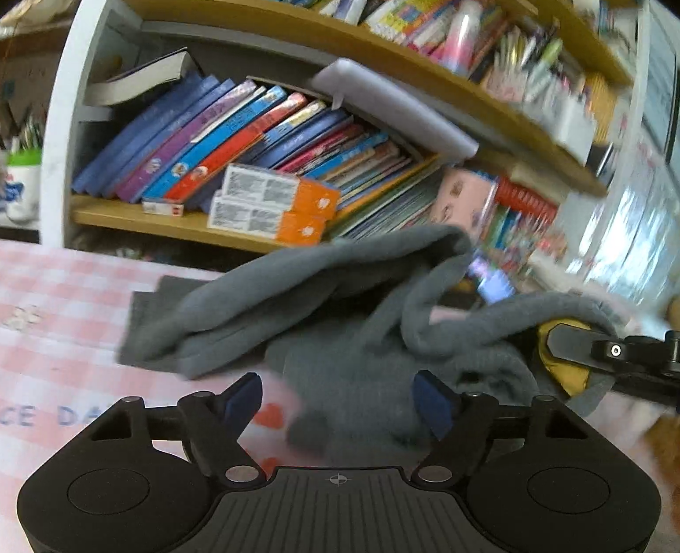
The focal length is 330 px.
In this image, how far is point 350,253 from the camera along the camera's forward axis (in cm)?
18.9

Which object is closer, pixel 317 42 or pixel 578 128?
pixel 317 42

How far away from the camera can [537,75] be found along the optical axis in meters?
0.349

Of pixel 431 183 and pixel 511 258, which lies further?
pixel 511 258

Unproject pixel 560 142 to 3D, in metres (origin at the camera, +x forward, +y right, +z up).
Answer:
(0.411, 0.354, 0.223)

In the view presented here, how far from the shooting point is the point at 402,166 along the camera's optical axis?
1.504ft

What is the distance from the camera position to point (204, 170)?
378 millimetres

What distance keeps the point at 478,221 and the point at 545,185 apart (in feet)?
0.874

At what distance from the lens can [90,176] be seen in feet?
1.082

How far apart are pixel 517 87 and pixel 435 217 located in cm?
24.3

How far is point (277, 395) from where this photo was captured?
0.211 metres

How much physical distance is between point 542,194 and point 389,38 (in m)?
0.415

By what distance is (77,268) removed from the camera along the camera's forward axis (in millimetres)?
260

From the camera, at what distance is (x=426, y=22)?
0.361 metres

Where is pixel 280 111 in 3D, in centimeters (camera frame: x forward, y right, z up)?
(38.0, -7.6, 21.3)

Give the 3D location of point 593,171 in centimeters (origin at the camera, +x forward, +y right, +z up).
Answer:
(46.1, 47.7, 20.9)

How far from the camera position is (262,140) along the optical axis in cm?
39.1

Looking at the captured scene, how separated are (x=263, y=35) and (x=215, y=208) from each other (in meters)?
0.254

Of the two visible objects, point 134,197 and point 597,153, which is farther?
point 597,153

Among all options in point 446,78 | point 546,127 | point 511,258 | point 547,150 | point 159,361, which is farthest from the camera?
point 511,258

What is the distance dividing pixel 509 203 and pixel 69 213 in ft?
2.275

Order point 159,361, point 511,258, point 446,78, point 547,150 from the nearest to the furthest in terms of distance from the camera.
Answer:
point 159,361, point 446,78, point 547,150, point 511,258

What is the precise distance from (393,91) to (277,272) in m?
0.244
